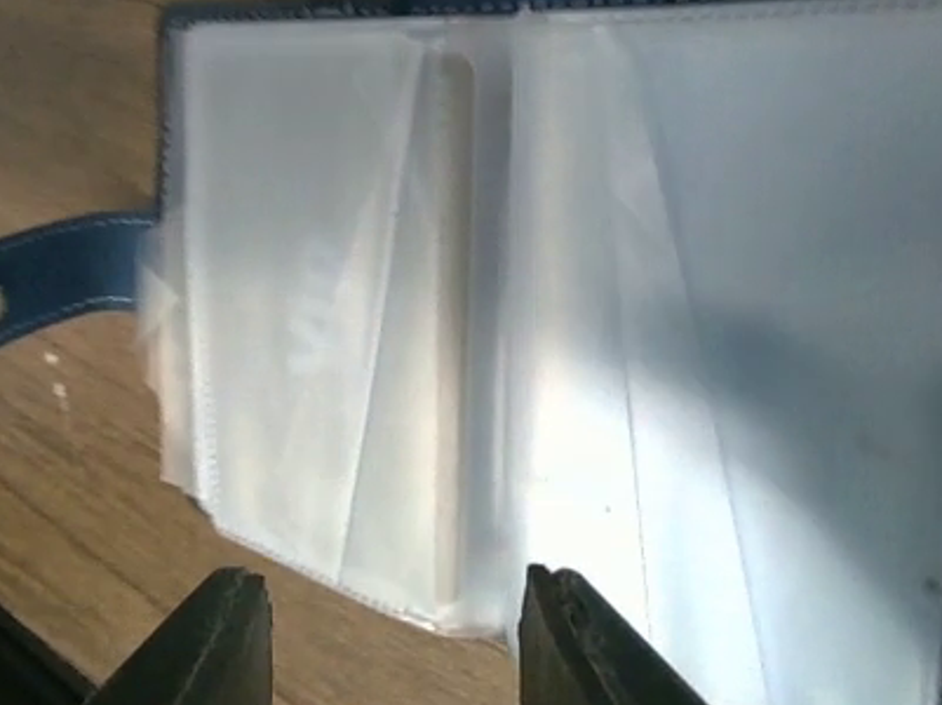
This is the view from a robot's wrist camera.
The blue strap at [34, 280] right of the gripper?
No.
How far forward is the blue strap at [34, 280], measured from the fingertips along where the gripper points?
90 millimeters.
